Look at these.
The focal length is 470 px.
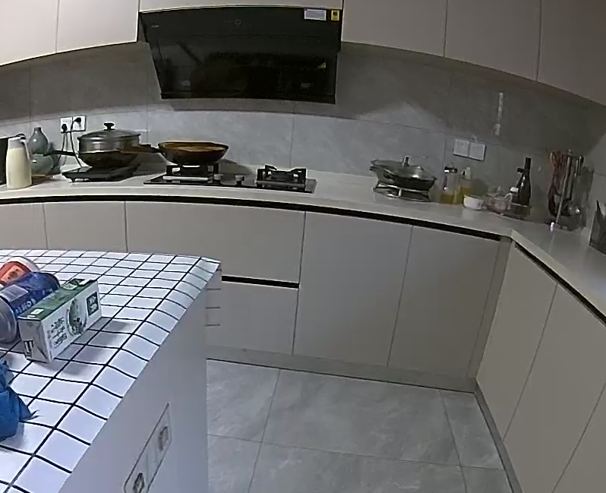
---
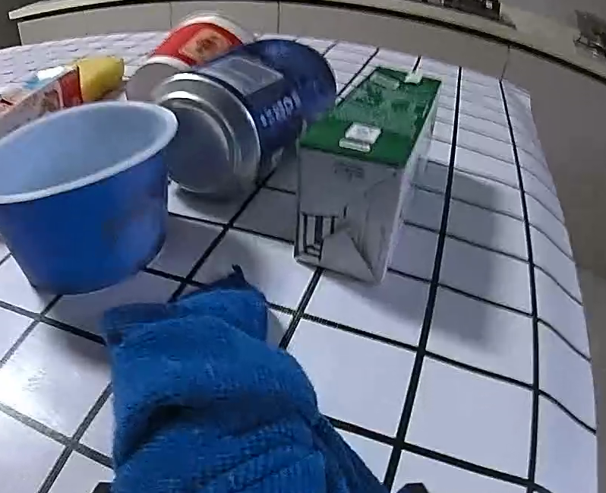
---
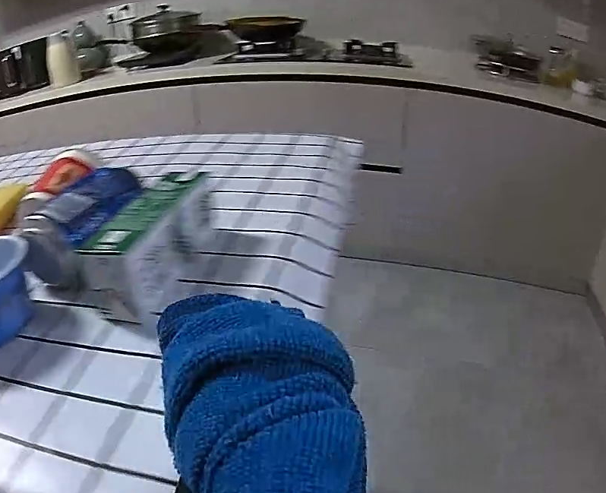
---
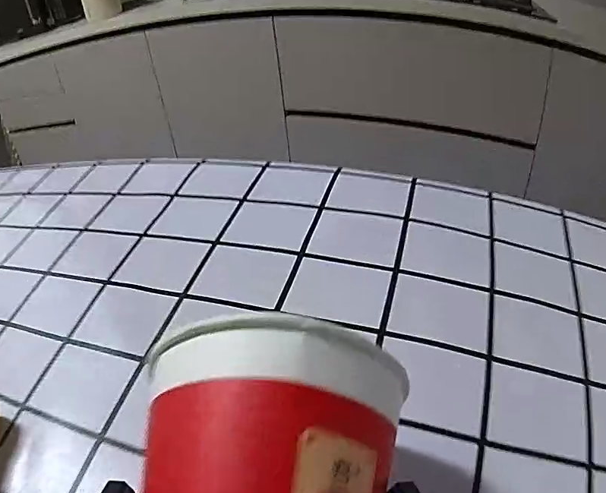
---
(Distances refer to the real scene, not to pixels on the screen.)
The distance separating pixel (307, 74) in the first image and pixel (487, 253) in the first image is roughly 1.15 metres.
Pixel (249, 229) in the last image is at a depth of 0.25 metres.
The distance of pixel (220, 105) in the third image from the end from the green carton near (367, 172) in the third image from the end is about 0.07 metres.
